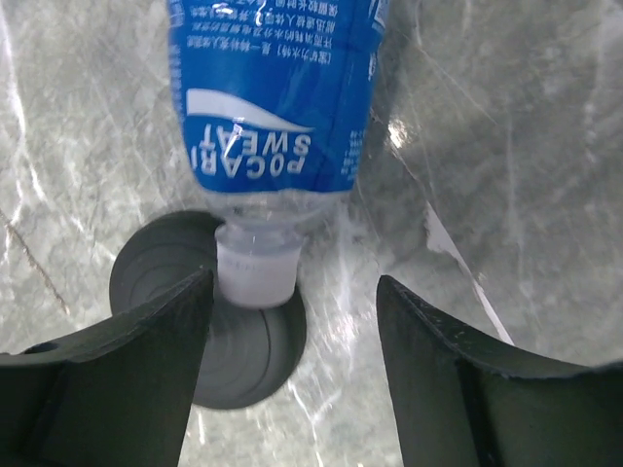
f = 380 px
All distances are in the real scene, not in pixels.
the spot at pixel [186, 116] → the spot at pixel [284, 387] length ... 6.0 inches
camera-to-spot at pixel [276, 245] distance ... 5.3 inches
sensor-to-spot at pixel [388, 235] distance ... 6.3 inches
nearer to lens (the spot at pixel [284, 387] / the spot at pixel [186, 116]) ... the spot at pixel [186, 116]
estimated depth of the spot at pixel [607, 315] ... 5.6 inches
